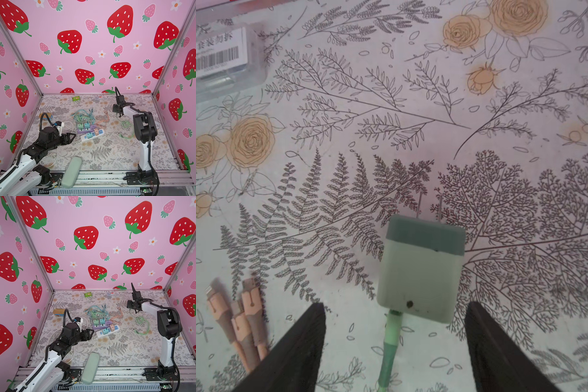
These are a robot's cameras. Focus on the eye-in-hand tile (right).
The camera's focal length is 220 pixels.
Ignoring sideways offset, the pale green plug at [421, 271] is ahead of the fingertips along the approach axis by two centimetres.
